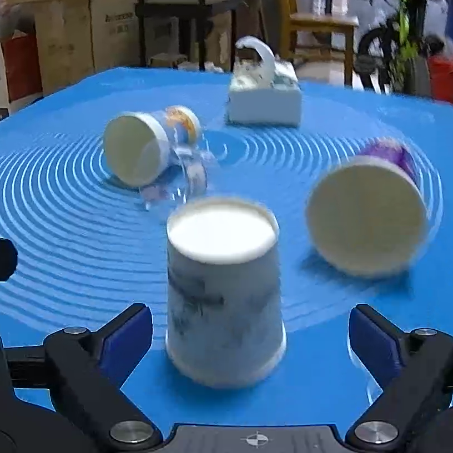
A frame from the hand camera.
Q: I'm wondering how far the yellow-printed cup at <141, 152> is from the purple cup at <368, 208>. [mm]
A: 208
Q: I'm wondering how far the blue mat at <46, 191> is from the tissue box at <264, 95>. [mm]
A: 278
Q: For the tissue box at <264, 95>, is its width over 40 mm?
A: yes
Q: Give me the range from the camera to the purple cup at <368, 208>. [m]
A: 0.259
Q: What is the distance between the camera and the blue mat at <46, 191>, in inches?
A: 14.6
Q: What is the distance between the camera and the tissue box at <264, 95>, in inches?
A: 19.5
